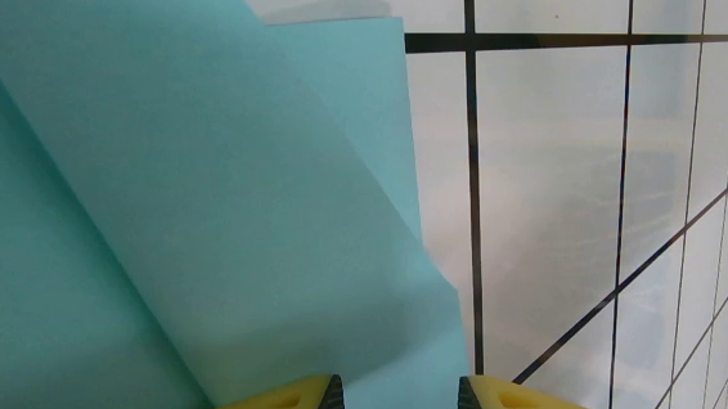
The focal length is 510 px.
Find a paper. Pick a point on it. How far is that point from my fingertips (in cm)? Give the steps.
Where the fingertips would meet: at (400, 397), depth ≈ 9.4 cm
Paper: at (264, 247), depth ≈ 8.3 cm
Forward = object depth - fingertip depth = 8.3 - 9.4 = -1.1 cm
Right of the fingertips ≈ -2.2 cm
Down from the fingertips ≈ -2.8 cm
Straight-line distance = √(forward² + right² + down²) = √((-1.1)² + (-2.2)² + (-2.8)²) = 3.7 cm
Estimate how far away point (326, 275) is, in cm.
9.3
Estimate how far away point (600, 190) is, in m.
0.184
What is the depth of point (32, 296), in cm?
6.1
